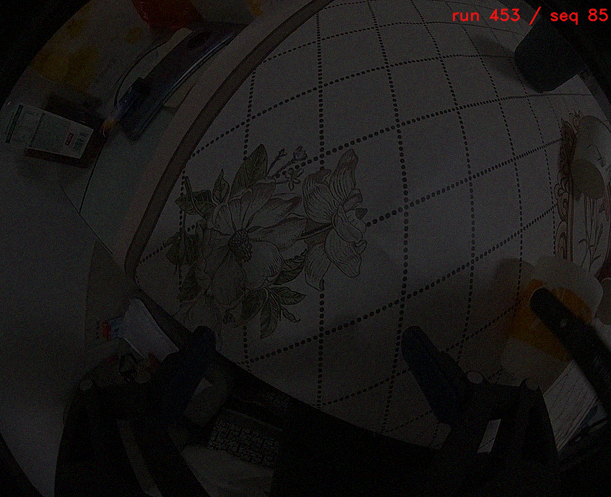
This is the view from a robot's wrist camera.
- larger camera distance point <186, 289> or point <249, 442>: point <249, 442>
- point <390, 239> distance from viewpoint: 14.6 cm
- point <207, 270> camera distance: 16.5 cm
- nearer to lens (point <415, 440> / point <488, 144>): point <488, 144>
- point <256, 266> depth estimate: 15.9 cm
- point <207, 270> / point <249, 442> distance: 59.1 cm
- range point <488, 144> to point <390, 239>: 12.3 cm
